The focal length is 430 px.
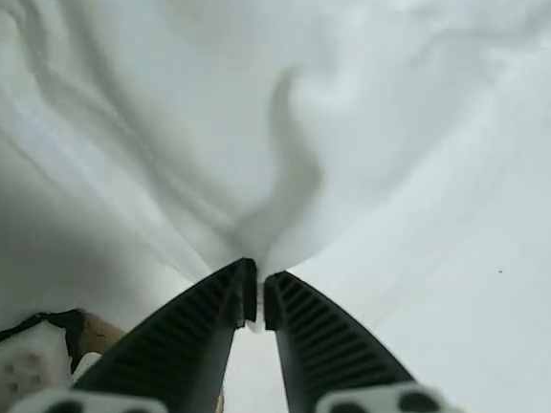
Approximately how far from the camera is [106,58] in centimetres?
13.2

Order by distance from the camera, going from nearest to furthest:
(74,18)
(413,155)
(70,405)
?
(70,405) < (74,18) < (413,155)

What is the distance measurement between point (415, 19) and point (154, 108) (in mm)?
87

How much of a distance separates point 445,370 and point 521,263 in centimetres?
5.8

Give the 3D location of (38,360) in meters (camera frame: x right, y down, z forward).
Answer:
(-0.093, 0.061, 0.169)

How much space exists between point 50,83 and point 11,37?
0.017m

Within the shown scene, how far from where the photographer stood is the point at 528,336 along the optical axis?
186 millimetres

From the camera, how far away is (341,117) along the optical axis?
0.483 ft

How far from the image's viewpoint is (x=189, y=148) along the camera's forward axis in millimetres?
144

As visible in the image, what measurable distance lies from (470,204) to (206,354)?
0.376 feet

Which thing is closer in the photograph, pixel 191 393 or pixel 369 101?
pixel 191 393

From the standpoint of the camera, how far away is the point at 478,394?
0.197 m

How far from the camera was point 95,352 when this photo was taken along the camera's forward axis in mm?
182

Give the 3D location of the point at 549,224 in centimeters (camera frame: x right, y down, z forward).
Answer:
(10.3, 0.7, 16.5)

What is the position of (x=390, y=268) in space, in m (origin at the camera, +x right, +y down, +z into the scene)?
(0.045, 0.024, 0.171)

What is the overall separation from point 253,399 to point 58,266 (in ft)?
0.333

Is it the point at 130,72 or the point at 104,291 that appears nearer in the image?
the point at 130,72

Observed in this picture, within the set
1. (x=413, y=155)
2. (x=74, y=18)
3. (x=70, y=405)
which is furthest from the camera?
(x=413, y=155)

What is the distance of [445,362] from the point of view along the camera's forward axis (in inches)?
7.47

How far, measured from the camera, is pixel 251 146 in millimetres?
147

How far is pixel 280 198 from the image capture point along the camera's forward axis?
15.0 centimetres

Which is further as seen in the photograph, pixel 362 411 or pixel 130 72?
pixel 130 72

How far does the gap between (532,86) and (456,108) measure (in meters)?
0.025
